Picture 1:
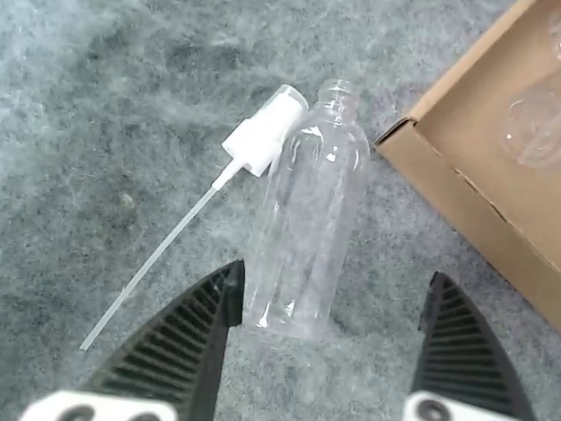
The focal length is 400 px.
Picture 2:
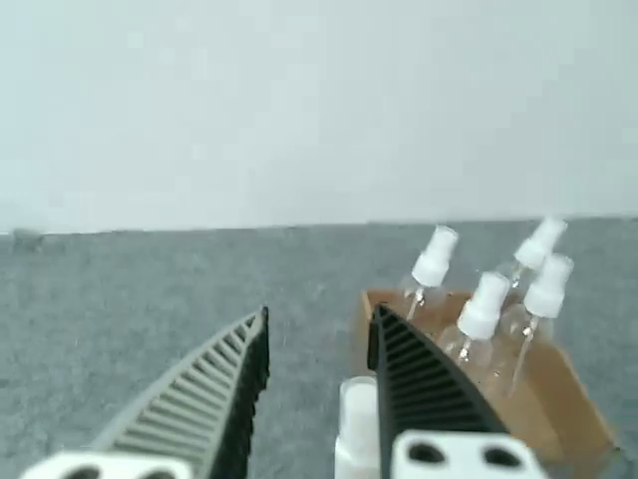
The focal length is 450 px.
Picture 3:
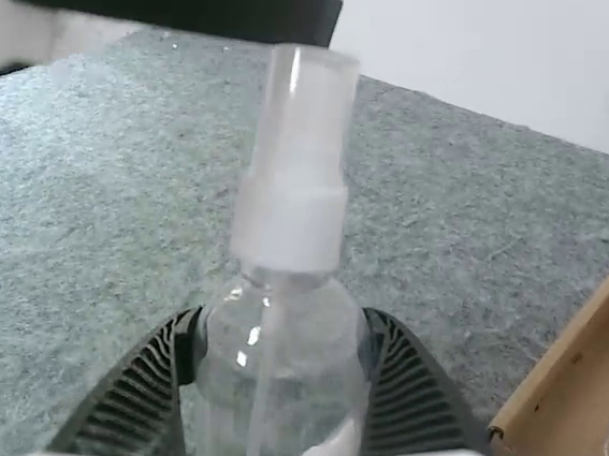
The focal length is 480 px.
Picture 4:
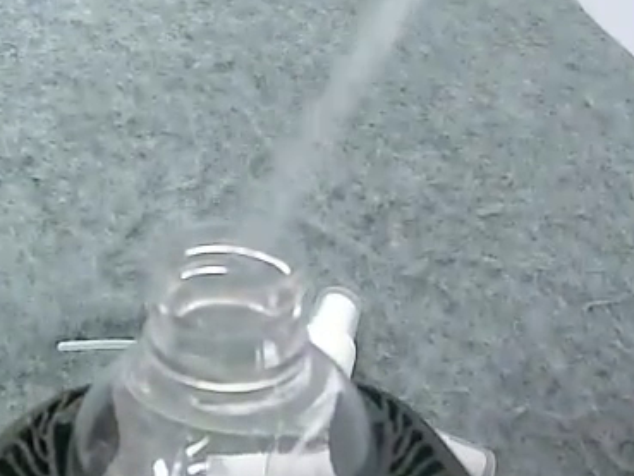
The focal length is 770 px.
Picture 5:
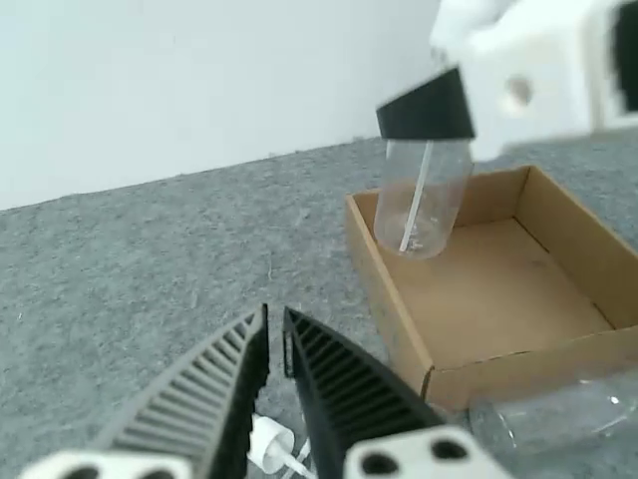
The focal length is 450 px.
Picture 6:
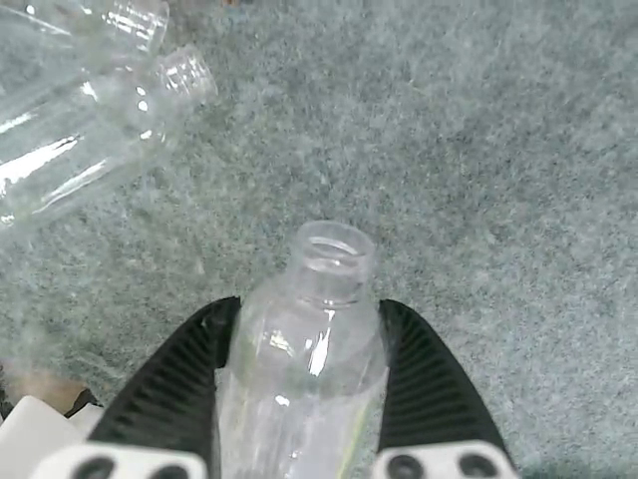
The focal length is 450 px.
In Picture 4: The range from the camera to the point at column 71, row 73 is 307 mm.
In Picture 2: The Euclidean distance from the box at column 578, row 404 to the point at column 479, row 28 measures 344 mm.
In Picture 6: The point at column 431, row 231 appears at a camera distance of 207 mm.
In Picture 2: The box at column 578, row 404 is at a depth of 325 mm.
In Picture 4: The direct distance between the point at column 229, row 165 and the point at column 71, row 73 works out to 75 mm.
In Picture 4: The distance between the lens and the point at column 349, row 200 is 312 mm.
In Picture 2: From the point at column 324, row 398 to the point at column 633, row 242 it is 399 mm.
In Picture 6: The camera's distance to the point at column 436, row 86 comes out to 186 mm.
